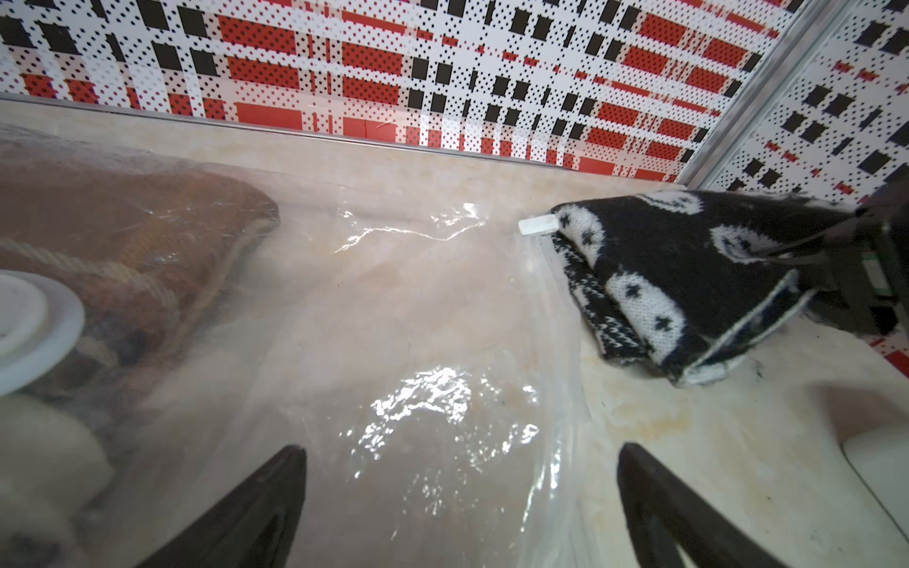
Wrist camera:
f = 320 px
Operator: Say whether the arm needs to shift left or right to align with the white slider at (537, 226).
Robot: right
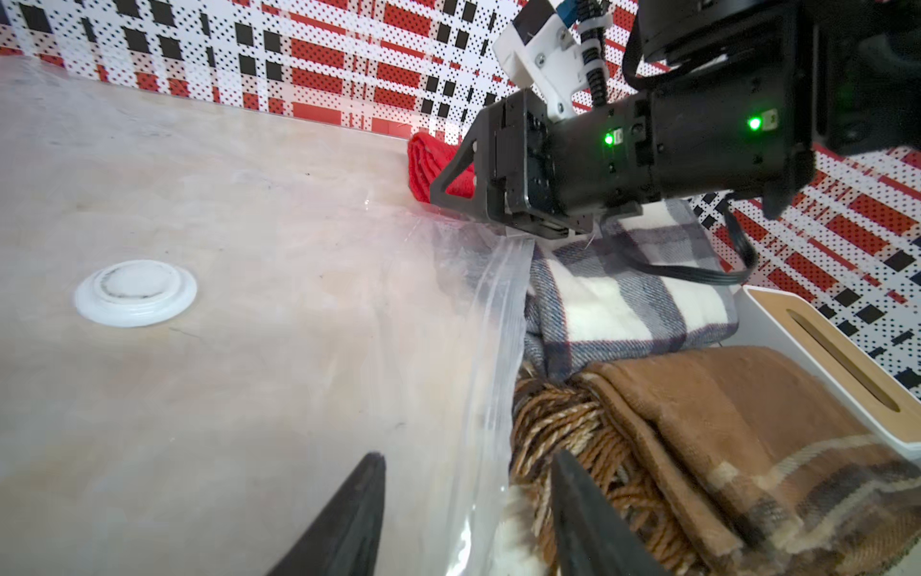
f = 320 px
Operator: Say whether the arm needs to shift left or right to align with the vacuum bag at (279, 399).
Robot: left
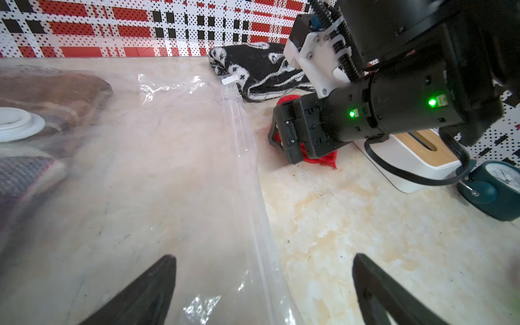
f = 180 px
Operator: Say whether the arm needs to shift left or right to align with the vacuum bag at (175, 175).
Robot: left
